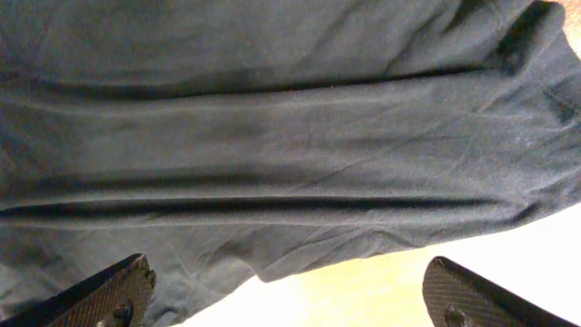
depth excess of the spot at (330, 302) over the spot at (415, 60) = 71 mm
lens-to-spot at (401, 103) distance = 197 mm
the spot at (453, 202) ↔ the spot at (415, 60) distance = 103 mm
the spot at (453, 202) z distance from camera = 209 mm
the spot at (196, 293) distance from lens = 297 mm
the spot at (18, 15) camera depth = 261 mm
